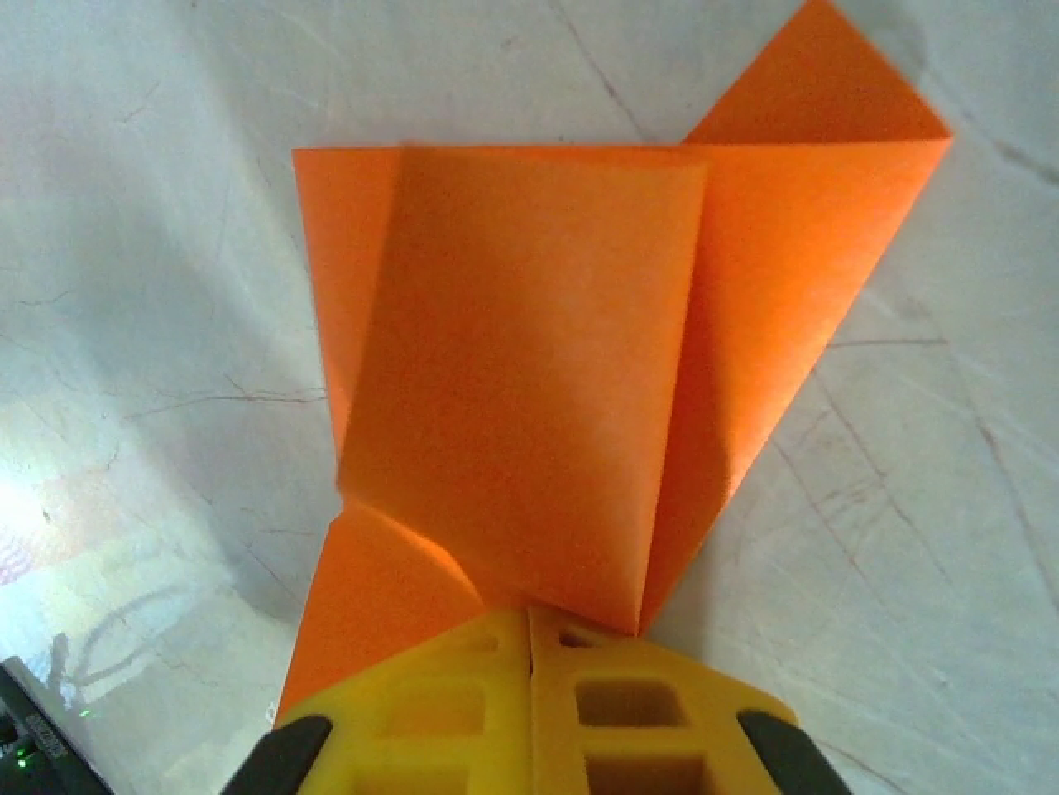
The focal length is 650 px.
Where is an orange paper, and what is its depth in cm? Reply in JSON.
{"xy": [571, 335], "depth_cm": 6.5}
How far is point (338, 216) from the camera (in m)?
0.084
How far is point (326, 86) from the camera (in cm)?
8.4
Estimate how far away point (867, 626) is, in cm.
6.4
